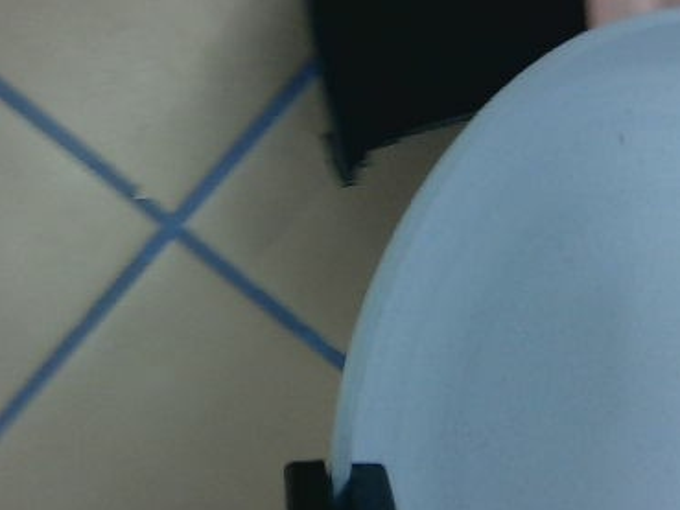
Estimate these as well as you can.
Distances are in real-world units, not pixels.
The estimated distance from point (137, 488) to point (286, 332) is 13.8 centimeters.
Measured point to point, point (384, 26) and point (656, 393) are 24.6 centimeters apart.
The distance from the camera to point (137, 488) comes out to 53.5 centimeters.
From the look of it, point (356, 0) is 41.4 centimeters from the camera.
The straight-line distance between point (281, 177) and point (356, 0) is 11.4 centimeters.
